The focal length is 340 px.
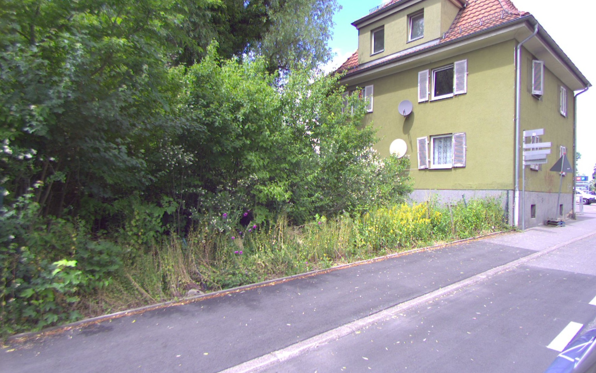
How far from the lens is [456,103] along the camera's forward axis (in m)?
13.5

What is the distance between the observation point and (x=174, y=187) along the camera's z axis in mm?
6304

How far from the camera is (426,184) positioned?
1436cm

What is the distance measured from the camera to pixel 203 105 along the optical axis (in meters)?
6.03

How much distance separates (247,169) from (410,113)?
10275 mm

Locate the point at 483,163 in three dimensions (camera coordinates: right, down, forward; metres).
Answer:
(6.86, -0.80, 12.71)

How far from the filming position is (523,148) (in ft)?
40.4

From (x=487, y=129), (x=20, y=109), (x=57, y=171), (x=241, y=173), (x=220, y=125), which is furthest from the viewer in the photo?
(x=487, y=129)

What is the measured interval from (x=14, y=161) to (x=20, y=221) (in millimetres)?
601

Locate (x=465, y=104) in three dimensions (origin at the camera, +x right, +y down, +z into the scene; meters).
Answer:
(6.44, -3.06, 13.21)

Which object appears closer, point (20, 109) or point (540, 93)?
point (20, 109)

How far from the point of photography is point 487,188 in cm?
1254

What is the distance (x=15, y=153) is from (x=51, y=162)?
0.76 m

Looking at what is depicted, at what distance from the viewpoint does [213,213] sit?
600 centimetres

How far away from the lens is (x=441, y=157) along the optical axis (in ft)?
46.7

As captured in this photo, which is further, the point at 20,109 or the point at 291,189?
the point at 291,189

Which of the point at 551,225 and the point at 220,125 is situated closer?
the point at 220,125

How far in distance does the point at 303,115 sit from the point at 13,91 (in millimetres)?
4758

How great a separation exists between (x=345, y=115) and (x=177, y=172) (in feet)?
12.0

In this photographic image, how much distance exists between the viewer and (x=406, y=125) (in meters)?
15.1

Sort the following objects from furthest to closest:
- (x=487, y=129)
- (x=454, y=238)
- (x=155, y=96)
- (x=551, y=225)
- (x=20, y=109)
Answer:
(x=551, y=225), (x=487, y=129), (x=454, y=238), (x=155, y=96), (x=20, y=109)

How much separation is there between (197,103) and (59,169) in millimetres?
2590

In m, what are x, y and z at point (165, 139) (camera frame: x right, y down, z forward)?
(-2.24, -0.76, 5.71)
